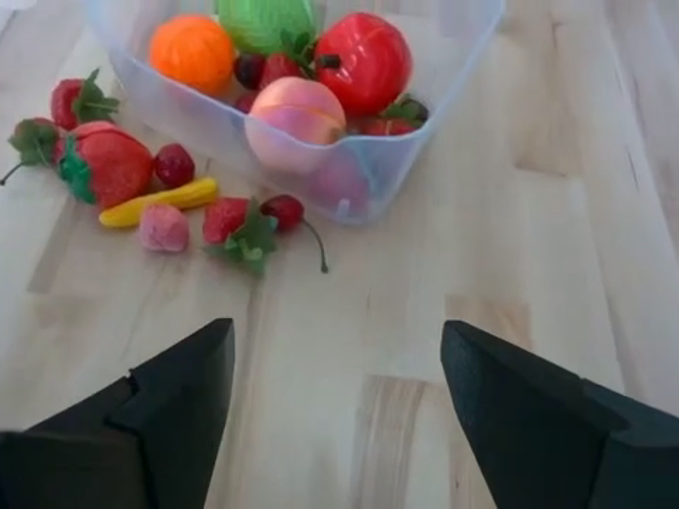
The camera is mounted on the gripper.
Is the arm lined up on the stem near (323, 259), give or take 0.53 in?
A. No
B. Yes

A

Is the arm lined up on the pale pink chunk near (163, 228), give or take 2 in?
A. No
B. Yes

A

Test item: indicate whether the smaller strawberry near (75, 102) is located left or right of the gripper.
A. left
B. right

A

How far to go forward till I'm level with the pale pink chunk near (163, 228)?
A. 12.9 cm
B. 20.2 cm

A

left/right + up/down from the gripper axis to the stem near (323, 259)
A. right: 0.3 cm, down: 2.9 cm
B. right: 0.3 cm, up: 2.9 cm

A

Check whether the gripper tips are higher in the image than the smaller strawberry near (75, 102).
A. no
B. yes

A

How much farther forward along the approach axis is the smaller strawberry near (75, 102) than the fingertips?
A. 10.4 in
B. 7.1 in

B

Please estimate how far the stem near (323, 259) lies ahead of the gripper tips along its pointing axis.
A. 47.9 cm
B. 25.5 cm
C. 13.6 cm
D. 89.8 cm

C

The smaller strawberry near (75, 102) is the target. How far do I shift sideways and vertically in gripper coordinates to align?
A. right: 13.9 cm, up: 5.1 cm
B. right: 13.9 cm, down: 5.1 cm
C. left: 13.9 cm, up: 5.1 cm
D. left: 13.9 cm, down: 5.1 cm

C

